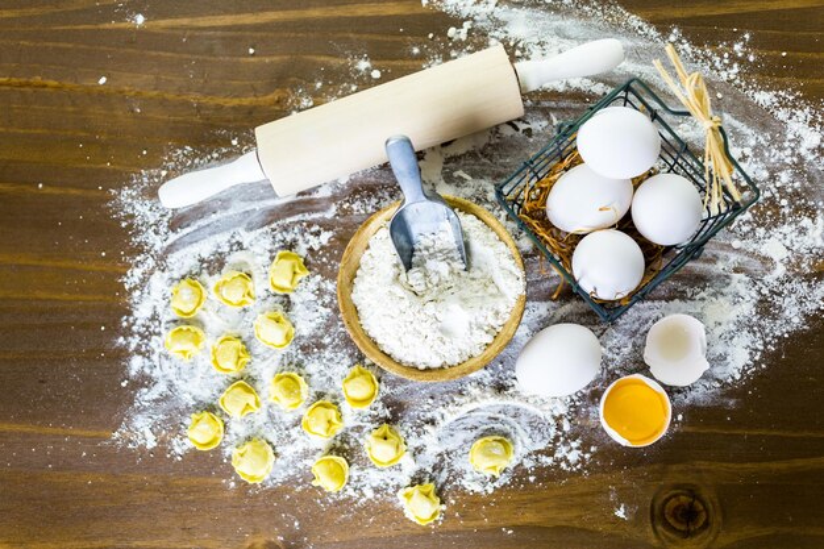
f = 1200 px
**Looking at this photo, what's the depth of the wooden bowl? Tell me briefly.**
The camera is 29.2 in from the wooden bowl.

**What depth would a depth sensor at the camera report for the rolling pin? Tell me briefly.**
Looks like 29.5 in.

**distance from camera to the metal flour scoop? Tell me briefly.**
Approximately 28.8 in.

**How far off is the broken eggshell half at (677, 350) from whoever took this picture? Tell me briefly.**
The depth is 30.4 in.

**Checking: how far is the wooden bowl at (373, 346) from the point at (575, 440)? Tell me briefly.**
Estimated: 6.0 in.

